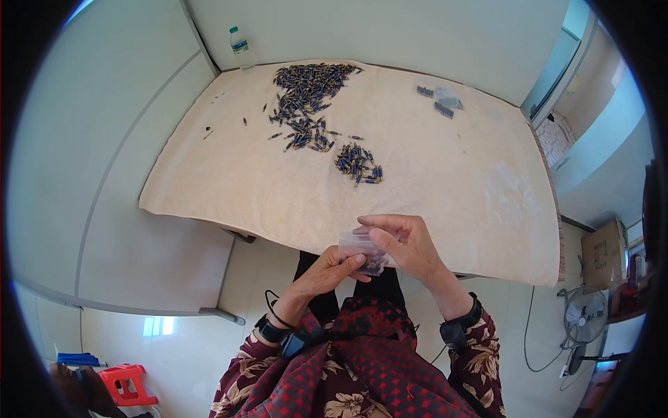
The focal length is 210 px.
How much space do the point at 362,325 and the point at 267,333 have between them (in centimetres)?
22.9

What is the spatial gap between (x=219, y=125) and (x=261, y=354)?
0.643 meters

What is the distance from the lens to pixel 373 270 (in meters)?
0.346

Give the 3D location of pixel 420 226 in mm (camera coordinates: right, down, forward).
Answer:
(111, 17, 258)

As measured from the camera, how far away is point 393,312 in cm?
51.4

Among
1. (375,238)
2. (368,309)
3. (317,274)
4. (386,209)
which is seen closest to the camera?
(375,238)

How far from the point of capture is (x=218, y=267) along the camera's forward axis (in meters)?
1.056

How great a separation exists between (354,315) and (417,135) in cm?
48.0

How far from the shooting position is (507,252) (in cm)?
37.1

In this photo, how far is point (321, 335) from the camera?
1.369 ft

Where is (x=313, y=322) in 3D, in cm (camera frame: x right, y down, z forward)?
(-5.1, 27.3, 48.7)

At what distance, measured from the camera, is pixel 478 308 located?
259 mm

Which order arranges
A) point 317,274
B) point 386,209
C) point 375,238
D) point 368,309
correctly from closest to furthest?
point 375,238, point 317,274, point 386,209, point 368,309

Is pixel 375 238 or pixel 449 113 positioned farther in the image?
pixel 449 113

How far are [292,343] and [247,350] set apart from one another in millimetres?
92

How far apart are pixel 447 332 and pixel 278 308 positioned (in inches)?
10.48

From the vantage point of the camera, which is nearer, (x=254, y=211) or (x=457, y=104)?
(x=254, y=211)

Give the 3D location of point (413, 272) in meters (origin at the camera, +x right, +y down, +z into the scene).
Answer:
(0.096, 0.072, 0.239)

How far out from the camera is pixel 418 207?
429 millimetres

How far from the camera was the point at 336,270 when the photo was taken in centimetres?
30.8

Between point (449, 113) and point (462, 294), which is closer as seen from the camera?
point (462, 294)

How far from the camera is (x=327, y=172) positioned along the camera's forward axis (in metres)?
0.474

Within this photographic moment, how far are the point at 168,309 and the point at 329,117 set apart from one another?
110.8cm
